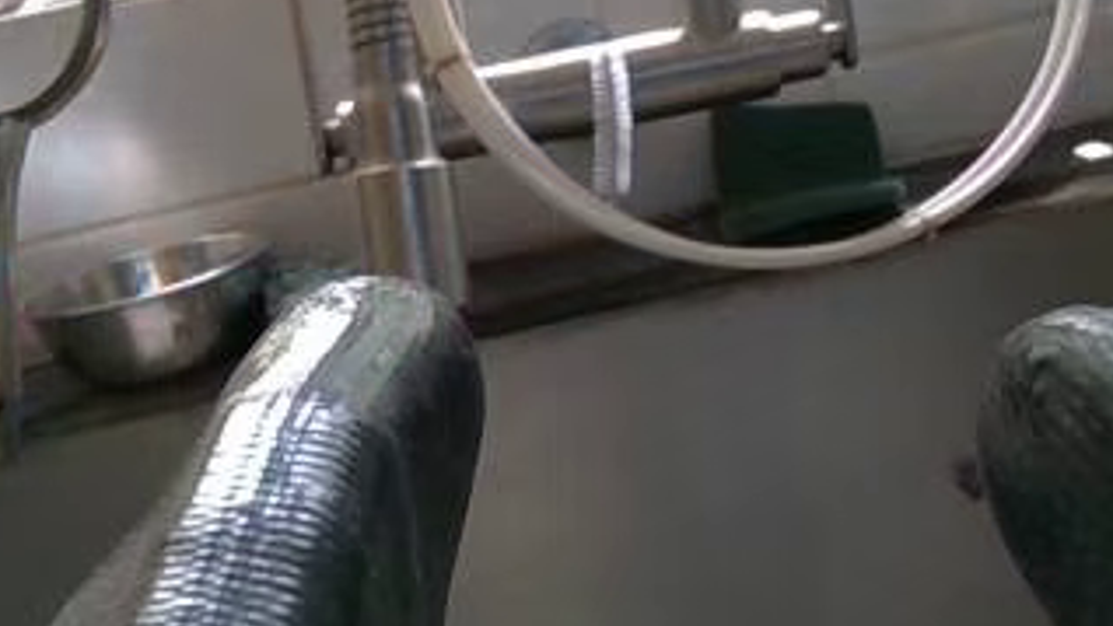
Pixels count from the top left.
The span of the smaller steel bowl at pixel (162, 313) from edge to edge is 77 mm.
